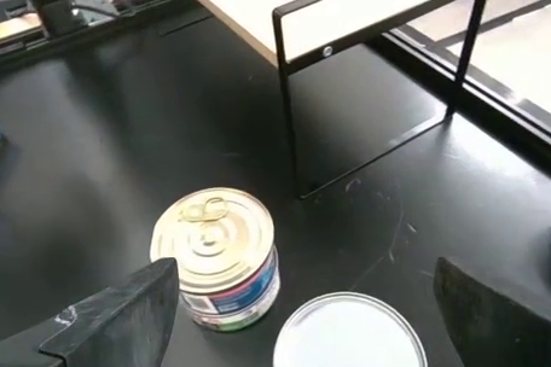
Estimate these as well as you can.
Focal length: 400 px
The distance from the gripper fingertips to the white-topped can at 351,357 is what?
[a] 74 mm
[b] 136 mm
b

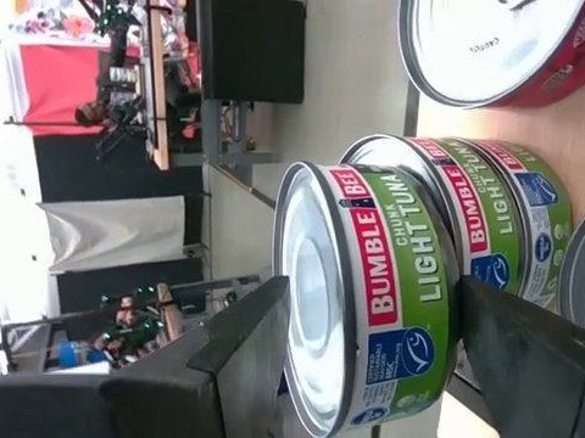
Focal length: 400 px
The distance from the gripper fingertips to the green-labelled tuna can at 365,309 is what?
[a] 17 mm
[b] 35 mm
a

